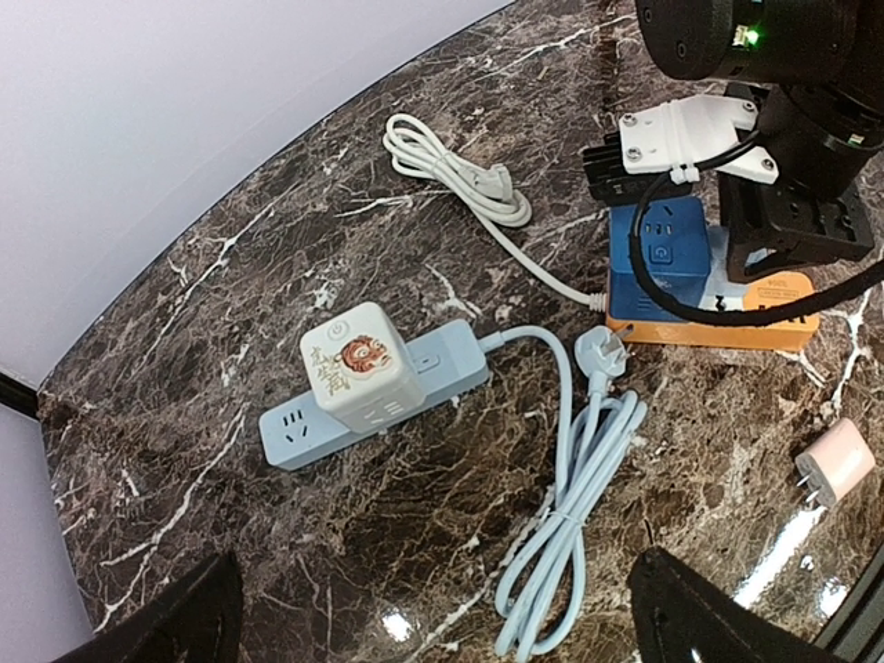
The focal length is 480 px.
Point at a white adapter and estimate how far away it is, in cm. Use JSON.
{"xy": [357, 359], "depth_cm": 27.0}
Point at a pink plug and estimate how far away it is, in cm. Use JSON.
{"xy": [833, 459], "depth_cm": 21.4}
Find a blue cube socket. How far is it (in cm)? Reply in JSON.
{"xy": [673, 228], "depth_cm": 24.7}
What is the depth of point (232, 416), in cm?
38.1
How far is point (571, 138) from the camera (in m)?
0.42
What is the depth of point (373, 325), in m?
0.28
